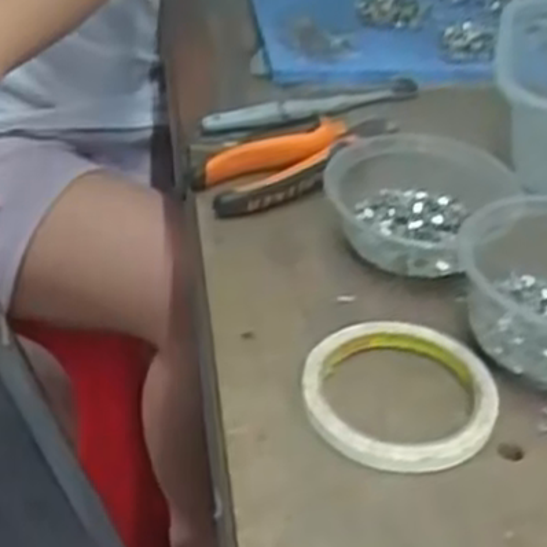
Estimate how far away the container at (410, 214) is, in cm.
62.4
